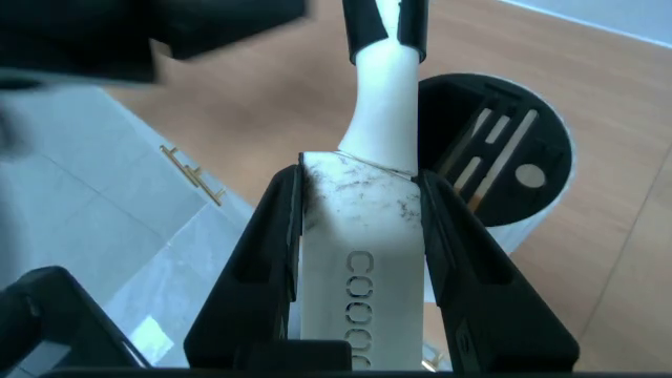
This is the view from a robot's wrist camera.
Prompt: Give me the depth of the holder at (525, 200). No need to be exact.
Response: Approx. 24 cm

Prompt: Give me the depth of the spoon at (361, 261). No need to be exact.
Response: Approx. 13 cm

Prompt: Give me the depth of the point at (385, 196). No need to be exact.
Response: Approx. 13 cm

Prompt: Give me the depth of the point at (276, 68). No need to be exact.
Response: Approx. 67 cm

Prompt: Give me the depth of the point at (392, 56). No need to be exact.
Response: Approx. 13 cm

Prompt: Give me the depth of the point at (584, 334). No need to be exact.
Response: Approx. 36 cm

